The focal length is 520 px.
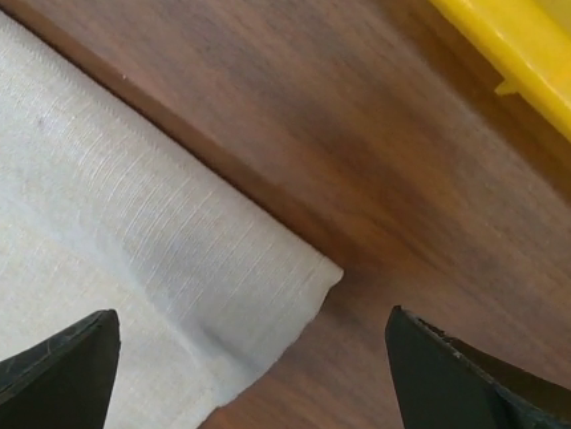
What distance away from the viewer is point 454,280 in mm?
189

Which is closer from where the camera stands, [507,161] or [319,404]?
[507,161]

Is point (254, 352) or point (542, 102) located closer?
point (542, 102)

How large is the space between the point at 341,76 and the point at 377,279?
7.3 centimetres

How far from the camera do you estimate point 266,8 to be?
0.182m

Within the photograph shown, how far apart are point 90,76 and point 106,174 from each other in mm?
37

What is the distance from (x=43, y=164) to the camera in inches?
8.12

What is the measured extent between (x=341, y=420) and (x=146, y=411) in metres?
0.085

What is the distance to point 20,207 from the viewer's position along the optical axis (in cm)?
21.2

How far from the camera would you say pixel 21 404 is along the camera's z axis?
81 millimetres

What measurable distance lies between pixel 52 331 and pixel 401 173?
0.529ft

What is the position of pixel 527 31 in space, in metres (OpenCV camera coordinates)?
(0.050, -0.038, 0.115)

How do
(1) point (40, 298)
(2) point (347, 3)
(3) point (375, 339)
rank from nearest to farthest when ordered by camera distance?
(2) point (347, 3), (3) point (375, 339), (1) point (40, 298)

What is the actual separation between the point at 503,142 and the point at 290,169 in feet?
0.236

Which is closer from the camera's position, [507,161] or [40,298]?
[507,161]

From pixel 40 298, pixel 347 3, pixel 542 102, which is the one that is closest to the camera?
pixel 542 102

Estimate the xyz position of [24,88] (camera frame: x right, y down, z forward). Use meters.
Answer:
(-0.102, -0.049, 0.201)

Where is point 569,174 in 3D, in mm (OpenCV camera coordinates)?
(93, -13, 177)

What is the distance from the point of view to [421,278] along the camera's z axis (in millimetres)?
191

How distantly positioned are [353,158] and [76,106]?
0.107 metres

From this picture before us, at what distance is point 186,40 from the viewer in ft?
0.617

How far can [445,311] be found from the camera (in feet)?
0.629

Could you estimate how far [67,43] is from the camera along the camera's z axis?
0.196 metres
